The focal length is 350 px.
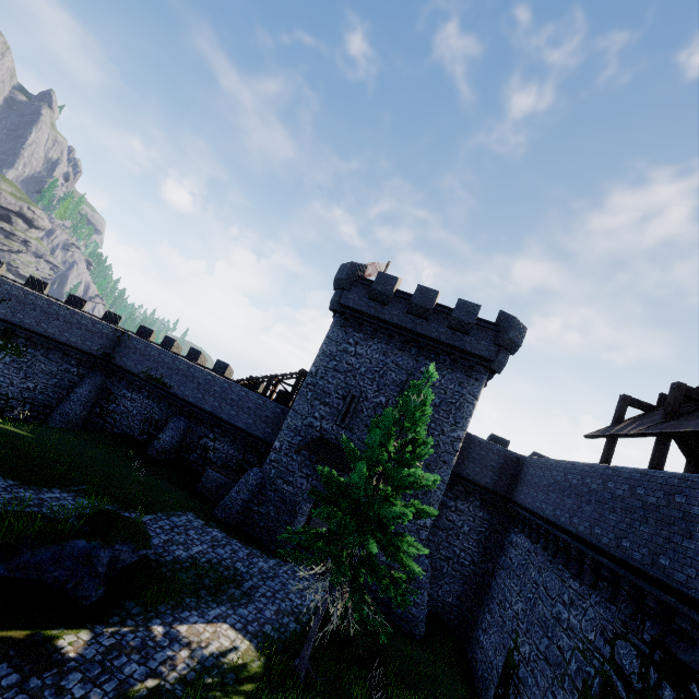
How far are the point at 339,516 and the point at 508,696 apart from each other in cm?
1058

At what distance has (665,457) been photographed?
11008 millimetres

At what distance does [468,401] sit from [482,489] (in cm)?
564

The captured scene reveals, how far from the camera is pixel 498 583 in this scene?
1805 centimetres

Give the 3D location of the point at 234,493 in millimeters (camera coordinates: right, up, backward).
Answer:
(-6578, -8199, -19953)

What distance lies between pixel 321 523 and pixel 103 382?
20221mm

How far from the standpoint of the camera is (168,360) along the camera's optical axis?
26891mm

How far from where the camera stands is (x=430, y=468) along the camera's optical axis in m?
19.1

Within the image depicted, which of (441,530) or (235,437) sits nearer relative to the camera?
(441,530)

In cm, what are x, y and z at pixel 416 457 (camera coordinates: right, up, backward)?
(223, -357, -1160)

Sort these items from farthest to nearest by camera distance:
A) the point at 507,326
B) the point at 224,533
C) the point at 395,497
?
the point at 507,326
the point at 224,533
the point at 395,497

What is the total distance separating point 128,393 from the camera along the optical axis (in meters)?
27.3

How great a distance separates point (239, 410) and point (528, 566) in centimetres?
1916

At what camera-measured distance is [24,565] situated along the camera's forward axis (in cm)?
936

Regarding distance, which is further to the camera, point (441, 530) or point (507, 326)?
point (441, 530)

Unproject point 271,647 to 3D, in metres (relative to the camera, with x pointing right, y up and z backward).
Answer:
(-2.62, -9.97, -11.71)

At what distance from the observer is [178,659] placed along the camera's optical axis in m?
9.62

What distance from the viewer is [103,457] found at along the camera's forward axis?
20406mm

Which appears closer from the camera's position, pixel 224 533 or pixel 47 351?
pixel 224 533

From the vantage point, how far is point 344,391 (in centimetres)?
2097

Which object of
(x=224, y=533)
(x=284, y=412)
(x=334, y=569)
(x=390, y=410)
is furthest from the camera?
(x=284, y=412)

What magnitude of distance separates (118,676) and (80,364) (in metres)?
25.4

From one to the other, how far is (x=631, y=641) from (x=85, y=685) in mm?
13074
